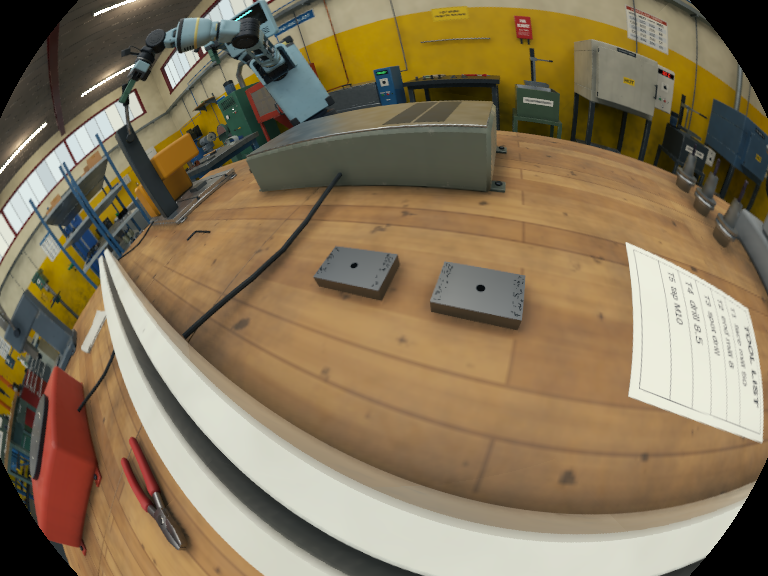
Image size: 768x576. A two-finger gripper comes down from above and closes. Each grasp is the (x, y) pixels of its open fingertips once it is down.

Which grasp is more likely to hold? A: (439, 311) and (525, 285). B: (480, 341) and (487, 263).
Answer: B

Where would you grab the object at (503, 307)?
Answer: [[430, 291], [525, 309]]

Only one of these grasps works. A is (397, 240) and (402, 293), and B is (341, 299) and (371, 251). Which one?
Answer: B

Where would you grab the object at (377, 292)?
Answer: [[339, 303], [369, 248]]

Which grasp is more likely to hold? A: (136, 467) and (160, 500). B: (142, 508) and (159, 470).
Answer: B

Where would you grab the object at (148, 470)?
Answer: [[143, 514], [163, 469]]

